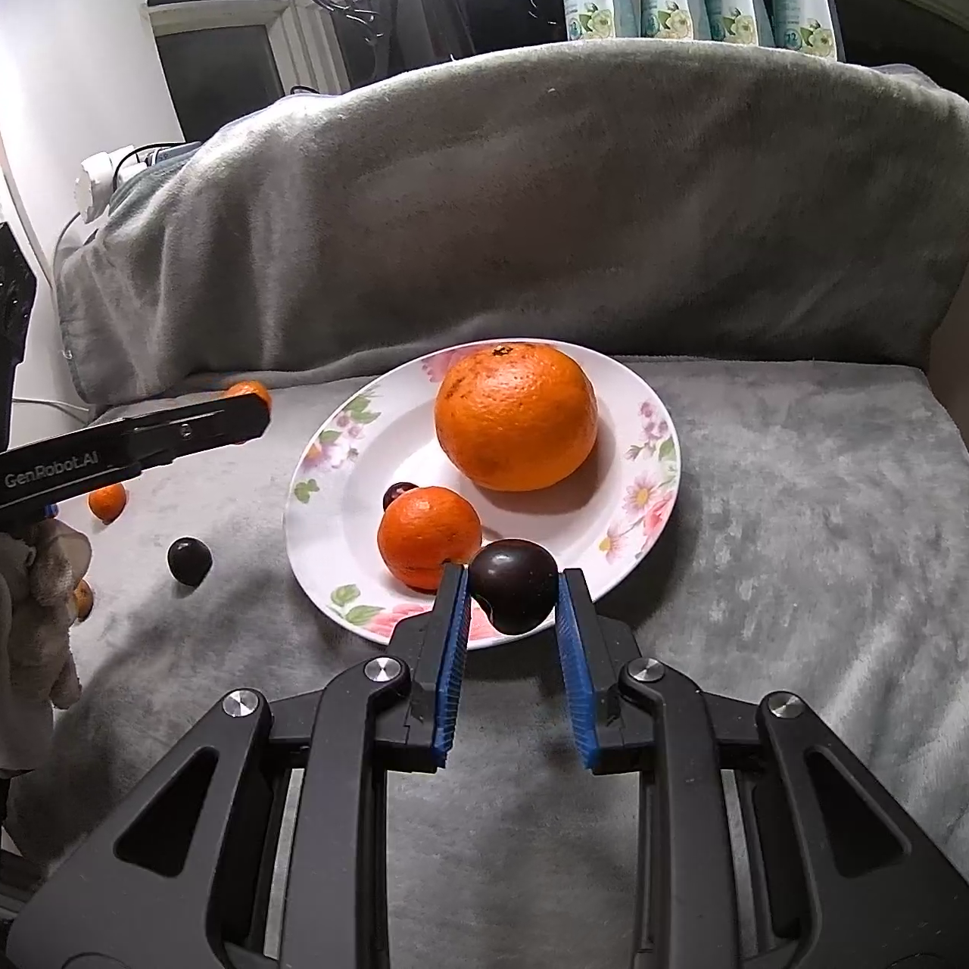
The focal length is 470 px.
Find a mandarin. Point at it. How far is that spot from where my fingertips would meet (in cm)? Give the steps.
Where the fingertips would meet: at (511, 591), depth ≈ 12.9 cm
Mandarin: at (428, 536), depth ≈ 16.7 cm
Ahead = object depth - fingertip depth = 16.7 - 12.9 = 3.8 cm
Right of the fingertips ≈ -3.0 cm
Down from the fingertips ≈ -1.0 cm
Distance = √(ahead² + right² + down²) = √(3.8² + (-3.0)² + (-1.0)²) = 4.9 cm
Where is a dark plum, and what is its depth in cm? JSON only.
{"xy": [188, 561], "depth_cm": 21.0}
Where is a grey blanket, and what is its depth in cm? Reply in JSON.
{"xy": [808, 529], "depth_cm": 17.1}
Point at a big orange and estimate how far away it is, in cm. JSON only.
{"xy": [516, 416], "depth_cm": 17.9}
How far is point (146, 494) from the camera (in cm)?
28.5
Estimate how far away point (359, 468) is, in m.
0.23
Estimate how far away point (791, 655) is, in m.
0.14
